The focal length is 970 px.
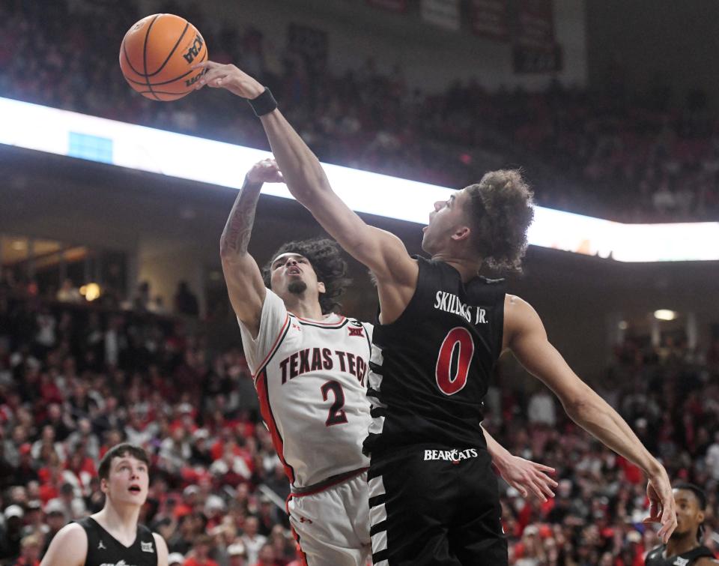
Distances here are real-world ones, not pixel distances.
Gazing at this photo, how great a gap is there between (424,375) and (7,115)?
1291cm

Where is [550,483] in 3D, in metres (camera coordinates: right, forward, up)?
(0.72, 3.65, -0.75)

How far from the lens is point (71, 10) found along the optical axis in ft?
63.9

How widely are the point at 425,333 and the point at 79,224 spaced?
18342 mm

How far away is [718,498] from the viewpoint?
615 inches

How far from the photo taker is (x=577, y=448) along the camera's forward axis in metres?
17.4

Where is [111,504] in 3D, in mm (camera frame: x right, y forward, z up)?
(-1260, 4941, -1121)

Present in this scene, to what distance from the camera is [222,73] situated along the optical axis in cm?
345

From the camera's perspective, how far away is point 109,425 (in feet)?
40.6

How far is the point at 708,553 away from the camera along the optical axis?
210 inches

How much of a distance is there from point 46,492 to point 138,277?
39.9 ft

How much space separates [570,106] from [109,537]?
23186 mm

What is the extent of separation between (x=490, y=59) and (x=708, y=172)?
298 inches

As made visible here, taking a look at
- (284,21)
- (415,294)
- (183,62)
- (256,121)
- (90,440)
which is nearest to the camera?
(415,294)

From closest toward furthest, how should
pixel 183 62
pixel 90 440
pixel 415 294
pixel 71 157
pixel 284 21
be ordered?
pixel 415 294 < pixel 183 62 < pixel 90 440 < pixel 71 157 < pixel 284 21

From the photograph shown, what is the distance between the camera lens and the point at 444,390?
3375 mm

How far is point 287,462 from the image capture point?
4.41m

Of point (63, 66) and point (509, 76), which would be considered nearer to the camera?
point (63, 66)

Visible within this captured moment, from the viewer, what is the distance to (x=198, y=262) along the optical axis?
2208cm

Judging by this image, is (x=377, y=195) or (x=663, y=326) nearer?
(x=377, y=195)

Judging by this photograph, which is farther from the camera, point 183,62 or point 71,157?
point 71,157

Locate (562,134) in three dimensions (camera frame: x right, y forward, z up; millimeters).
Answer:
(5215, 25062, 3818)

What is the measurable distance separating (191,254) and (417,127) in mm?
6131
